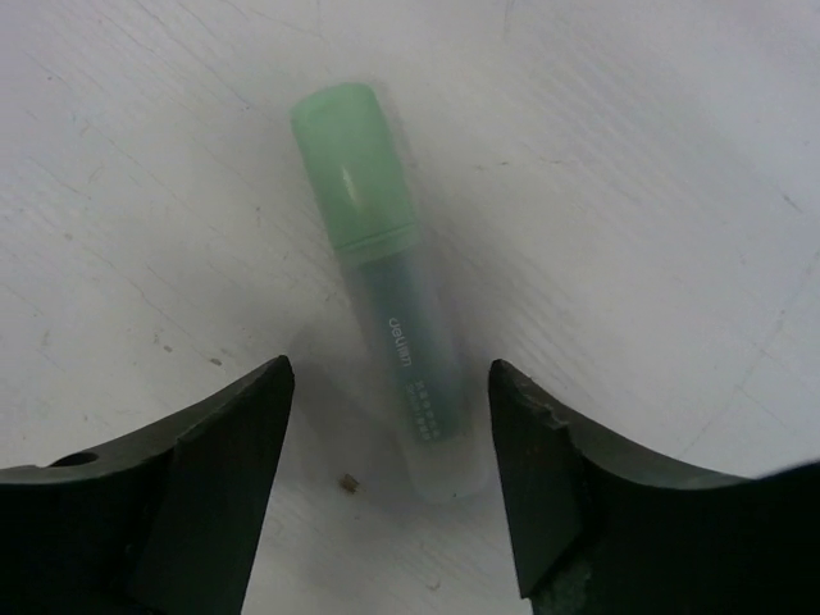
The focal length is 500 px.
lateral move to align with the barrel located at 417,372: Right: 0.8 cm.
